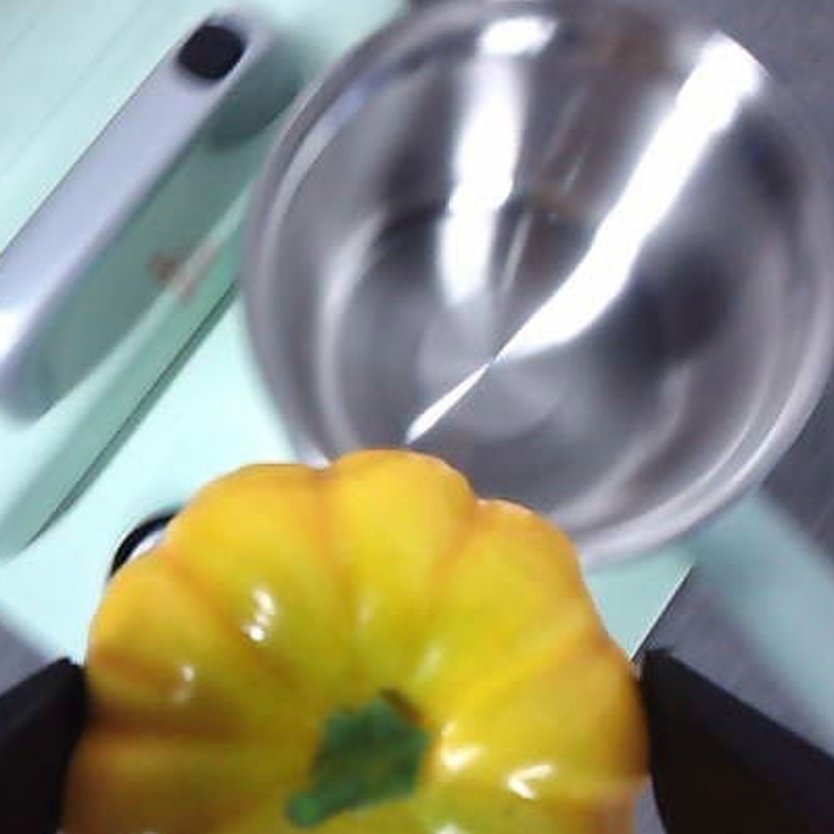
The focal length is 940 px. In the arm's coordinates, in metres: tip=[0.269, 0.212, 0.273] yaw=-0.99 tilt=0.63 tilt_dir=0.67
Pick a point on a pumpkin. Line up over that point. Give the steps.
Pumpkin: pixel (356, 676)
Going straight down, the gripper lands at: (365, 687)
Error right in the picture ≈ -0.001 m
Error up in the picture ≈ 0.001 m
Picture right, in the arm's axes = (cos(yaw), sin(yaw)) = (cos(-0.99), sin(-0.99)) = (0.549, -0.836)
Picture up, in the arm's axes = (-sin(yaw), cos(yaw)) = (0.836, 0.549)
Move = error right × picture right + error up × picture up = -0.001 × (0.549, -0.836) + 0.001 × (0.836, 0.549) = (0.000, 0.001) m
Goal = tip + move = (0.269, 0.212) + (0.000, 0.001) = (0.269, 0.213) m
Length of the move = √(0.000² + 0.001²) = 0.001 m
Lined up already (within 0.02 m)? 0.001 < 0.02, so yes
